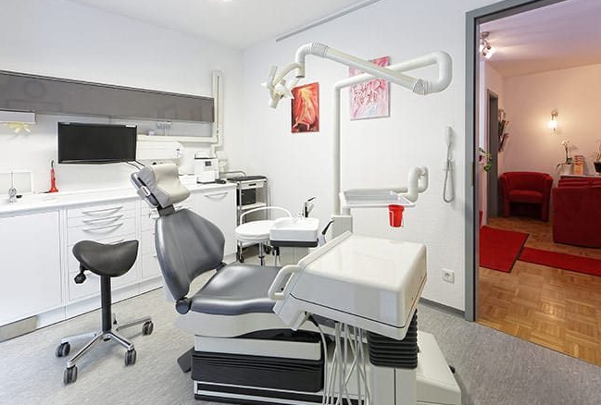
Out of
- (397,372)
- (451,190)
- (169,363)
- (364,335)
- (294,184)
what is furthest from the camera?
(294,184)

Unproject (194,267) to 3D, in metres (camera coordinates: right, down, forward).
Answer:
(-0.63, 0.39, 2.06)

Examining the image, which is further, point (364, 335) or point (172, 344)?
point (172, 344)

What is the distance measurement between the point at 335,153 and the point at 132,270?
2274 millimetres

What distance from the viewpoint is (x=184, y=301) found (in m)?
1.80

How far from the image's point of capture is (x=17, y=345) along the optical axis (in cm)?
241

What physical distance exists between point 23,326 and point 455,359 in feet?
9.88

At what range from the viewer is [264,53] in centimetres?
422

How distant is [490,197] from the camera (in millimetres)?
6411

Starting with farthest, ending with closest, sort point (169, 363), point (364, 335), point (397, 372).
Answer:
point (169, 363) → point (364, 335) → point (397, 372)

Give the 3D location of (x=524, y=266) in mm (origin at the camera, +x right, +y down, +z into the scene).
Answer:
(2464, 707, 3719)

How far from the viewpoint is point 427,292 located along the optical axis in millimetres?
2882

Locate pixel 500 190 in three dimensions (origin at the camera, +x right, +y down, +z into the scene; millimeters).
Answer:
(3766, -235, 6388)

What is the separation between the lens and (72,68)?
3.15 metres

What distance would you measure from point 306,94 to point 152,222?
204 cm

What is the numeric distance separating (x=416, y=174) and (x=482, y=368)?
1.44m

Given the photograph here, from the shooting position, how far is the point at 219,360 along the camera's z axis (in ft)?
5.92

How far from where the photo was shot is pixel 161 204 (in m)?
1.98

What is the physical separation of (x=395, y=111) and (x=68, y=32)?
298 cm

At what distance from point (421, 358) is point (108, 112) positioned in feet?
10.9

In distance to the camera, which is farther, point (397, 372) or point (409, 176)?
point (409, 176)

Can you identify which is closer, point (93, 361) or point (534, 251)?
point (93, 361)

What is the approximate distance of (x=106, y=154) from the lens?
322cm
